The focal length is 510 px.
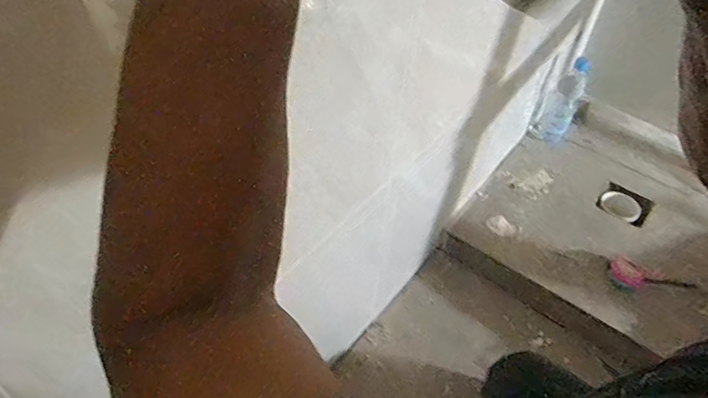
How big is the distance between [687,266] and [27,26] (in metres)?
1.21

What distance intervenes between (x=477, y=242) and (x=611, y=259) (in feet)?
0.95

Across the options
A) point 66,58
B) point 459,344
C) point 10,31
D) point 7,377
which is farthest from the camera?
point 459,344

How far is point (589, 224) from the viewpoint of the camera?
1175 millimetres

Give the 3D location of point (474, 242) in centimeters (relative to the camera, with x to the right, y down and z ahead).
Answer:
(25.8, 9.3, 109.4)

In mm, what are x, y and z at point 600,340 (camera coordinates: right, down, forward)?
(494, 284, 1019)

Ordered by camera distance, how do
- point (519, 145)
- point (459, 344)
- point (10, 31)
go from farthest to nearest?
point (519, 145)
point (459, 344)
point (10, 31)

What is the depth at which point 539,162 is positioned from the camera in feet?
4.22

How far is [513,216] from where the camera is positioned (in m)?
1.16

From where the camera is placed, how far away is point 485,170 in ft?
4.01

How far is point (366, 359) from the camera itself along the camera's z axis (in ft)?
3.13

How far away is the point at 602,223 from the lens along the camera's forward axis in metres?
1.19

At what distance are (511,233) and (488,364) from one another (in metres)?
0.29

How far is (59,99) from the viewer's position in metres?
0.29

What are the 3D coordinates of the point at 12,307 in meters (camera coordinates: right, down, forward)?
(-0.223, 0.071, 0.333)

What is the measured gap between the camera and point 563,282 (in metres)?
1.04

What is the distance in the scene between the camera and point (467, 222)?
111.5 cm

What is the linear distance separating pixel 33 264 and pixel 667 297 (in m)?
1.11

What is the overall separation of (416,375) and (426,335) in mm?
90

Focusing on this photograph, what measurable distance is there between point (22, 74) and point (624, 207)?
1.26 meters

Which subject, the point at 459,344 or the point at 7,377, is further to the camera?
the point at 459,344

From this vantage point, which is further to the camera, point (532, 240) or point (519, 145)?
point (519, 145)

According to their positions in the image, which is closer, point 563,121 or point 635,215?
point 635,215
